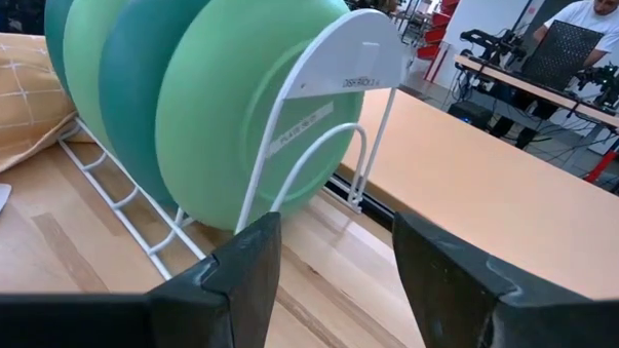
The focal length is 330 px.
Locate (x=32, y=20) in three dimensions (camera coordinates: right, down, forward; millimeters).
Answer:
(-1457, -809, 1725)

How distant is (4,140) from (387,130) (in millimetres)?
676

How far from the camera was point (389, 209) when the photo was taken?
18.37 inches

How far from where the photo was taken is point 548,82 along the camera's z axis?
7.655 feet

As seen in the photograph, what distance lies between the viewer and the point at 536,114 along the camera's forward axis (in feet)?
8.728

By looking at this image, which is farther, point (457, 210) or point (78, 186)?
point (457, 210)

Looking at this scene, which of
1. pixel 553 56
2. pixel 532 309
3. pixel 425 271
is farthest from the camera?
pixel 553 56

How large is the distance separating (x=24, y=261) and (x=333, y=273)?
267mm

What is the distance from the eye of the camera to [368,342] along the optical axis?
11.57 inches

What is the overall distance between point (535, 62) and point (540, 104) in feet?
1.309

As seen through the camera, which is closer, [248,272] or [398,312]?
[248,272]

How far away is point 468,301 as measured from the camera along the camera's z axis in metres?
0.065

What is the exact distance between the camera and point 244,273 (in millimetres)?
66

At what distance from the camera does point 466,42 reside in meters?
2.855

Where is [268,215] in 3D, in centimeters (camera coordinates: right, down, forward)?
(-1.3, 1.2, 10.2)

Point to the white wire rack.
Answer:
[339, 64]

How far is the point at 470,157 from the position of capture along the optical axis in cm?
81.3

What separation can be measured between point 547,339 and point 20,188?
1.342 feet
